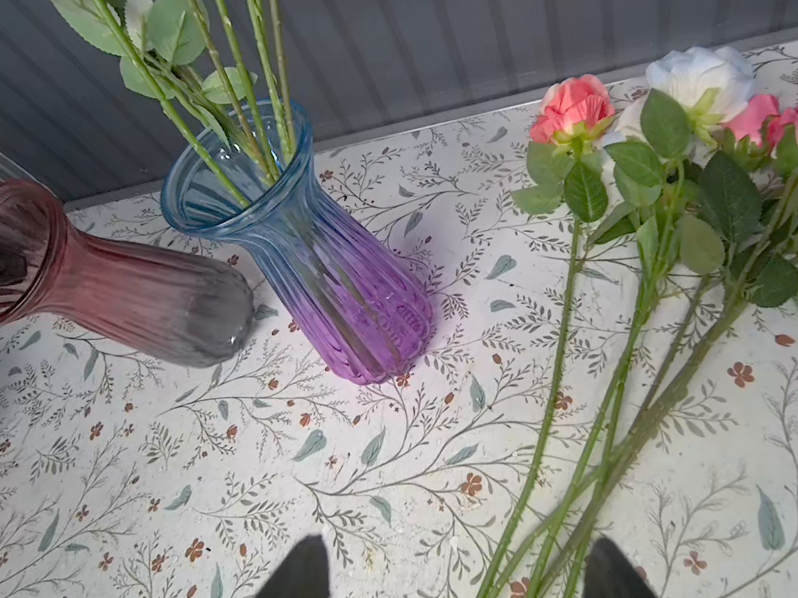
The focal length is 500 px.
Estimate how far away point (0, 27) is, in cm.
58.5
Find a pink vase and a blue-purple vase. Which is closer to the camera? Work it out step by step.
Pink vase: pixel (128, 301), depth ≈ 39.2 cm
Blue-purple vase: pixel (324, 261), depth ≈ 33.8 cm
Compare the depths: 33.8 < 39.2
Closer to the camera: blue-purple vase
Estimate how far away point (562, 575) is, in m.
0.33
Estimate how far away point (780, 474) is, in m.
0.32
